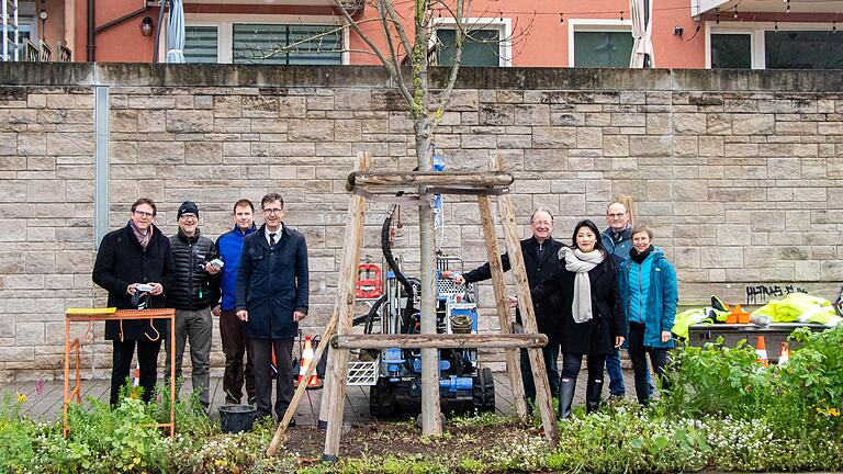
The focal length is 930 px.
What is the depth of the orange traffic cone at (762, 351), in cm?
984.4
